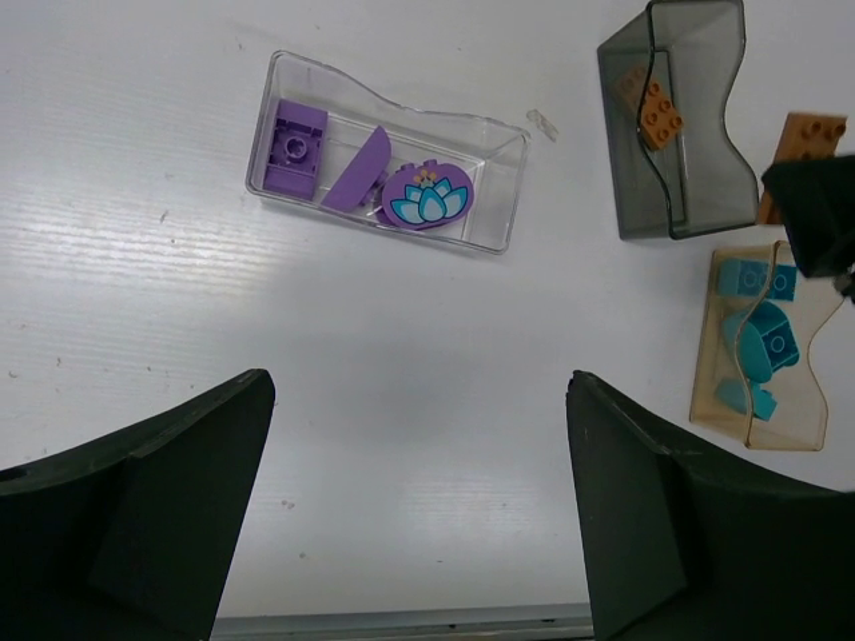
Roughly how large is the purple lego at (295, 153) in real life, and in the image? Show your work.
True size ≈ 5.7 cm
Opposite edges: (288, 193), (304, 105)
Apparent size = sqrt((304 - 288)^2 + (193 - 105)^2) = 89 px
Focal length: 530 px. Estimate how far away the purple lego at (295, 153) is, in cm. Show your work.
Depth = focal length * true size / apparent size = 530 * 5.7 / 89 = 33.9 cm
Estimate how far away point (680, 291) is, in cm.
44.4
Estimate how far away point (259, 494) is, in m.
0.363
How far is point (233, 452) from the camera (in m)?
0.124
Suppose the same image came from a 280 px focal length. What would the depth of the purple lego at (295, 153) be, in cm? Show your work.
Depth = focal length * true size / apparent size = 280 * 5.7 / 89 = 17.9 cm
